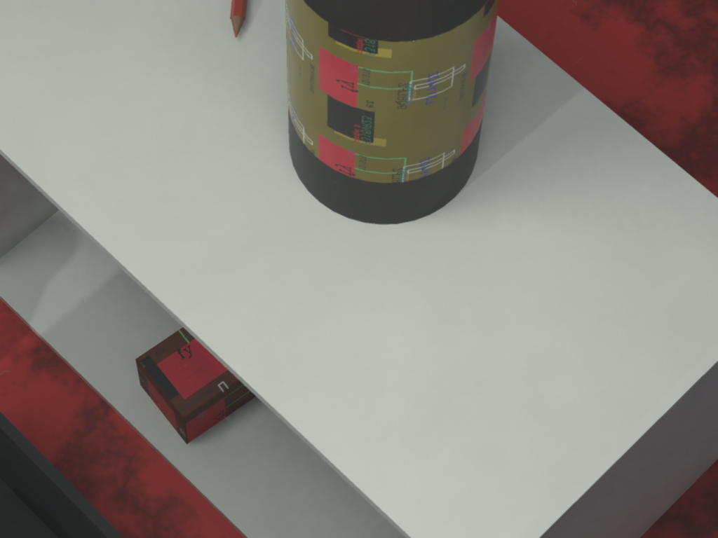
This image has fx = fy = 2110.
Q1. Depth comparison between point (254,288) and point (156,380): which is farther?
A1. point (156,380)

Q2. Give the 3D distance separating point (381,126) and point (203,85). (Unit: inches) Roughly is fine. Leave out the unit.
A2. 6

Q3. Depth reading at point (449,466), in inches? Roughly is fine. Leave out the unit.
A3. 36

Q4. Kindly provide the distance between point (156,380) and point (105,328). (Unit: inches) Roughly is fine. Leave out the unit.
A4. 3

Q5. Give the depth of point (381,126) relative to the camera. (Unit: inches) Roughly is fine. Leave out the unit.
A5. 35

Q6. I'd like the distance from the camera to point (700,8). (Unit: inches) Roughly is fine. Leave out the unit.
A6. 51

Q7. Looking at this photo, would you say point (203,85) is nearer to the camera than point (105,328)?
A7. yep

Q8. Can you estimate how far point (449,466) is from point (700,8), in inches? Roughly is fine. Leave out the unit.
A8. 19

